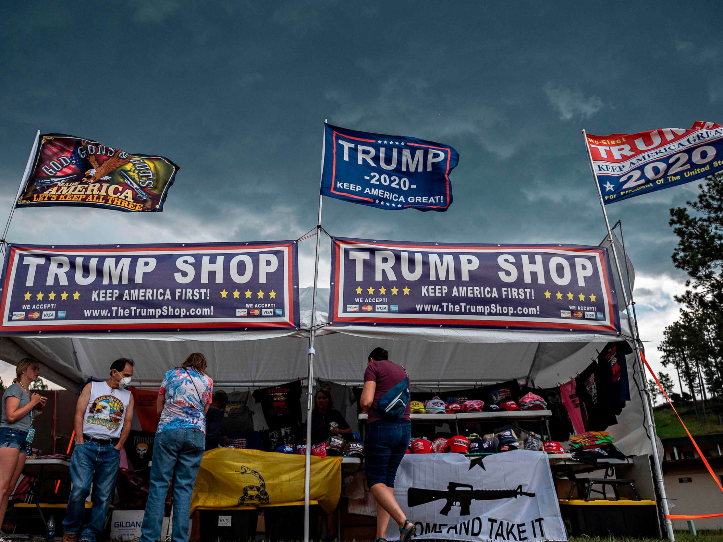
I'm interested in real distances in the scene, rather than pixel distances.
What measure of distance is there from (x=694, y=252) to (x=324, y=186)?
71.7 feet

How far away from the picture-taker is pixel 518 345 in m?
9.02

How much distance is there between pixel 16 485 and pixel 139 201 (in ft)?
12.2

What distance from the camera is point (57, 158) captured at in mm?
7435

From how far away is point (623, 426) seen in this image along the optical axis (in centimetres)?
696

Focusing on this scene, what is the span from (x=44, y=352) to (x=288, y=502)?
164 inches

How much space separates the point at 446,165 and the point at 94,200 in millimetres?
4773

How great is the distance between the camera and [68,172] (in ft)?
24.3

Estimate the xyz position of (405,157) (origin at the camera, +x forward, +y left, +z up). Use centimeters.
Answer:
(750, -61, 156)

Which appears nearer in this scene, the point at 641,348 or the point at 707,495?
the point at 641,348

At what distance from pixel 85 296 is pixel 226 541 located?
313 centimetres

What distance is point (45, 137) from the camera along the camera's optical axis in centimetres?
744

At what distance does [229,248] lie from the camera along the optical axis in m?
6.49

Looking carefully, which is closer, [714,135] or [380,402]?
[380,402]

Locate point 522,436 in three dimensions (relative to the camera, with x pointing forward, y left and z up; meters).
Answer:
(8.24, -2.44, -2.50)

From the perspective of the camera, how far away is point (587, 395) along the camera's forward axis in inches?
304

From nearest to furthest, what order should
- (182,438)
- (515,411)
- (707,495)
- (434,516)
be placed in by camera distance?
(182,438) < (434,516) < (515,411) < (707,495)

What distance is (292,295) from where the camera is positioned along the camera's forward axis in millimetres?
6167

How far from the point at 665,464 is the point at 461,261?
16223mm

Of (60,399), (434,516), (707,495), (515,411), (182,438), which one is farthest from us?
(707,495)

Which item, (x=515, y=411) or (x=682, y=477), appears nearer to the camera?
(x=515, y=411)

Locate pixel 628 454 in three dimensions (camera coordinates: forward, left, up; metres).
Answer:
(6.72, -3.30, -2.27)

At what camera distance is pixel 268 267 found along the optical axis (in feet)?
20.7
